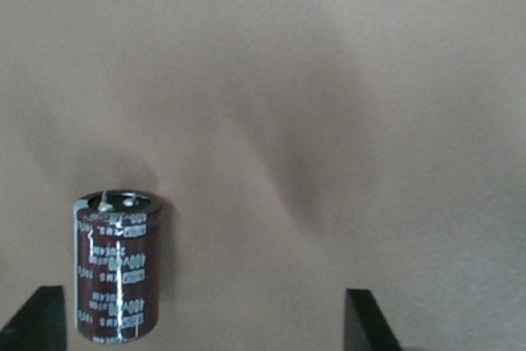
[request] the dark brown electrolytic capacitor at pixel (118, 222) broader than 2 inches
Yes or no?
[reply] No.
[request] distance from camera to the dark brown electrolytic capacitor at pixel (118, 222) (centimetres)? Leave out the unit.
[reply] 17
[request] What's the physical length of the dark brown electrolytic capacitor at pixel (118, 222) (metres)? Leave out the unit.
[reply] 0.05
